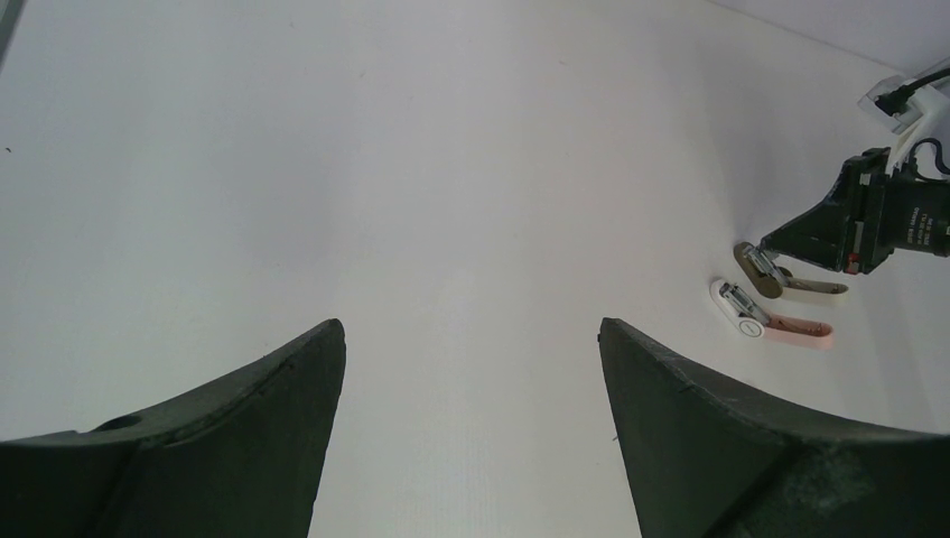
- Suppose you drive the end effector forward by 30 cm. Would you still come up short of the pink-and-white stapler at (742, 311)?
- no
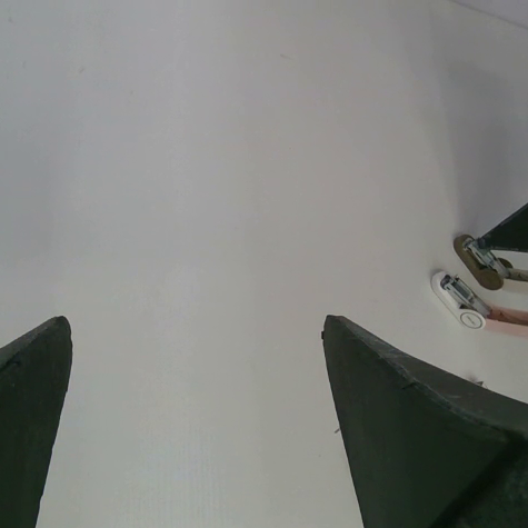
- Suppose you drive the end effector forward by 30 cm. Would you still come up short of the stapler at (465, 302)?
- no
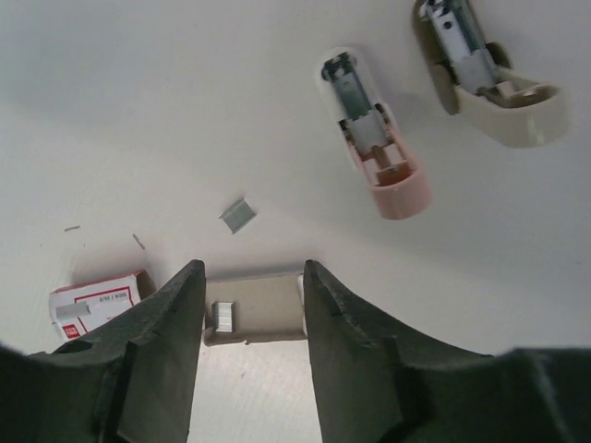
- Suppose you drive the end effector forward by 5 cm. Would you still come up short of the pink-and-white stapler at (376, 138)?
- yes
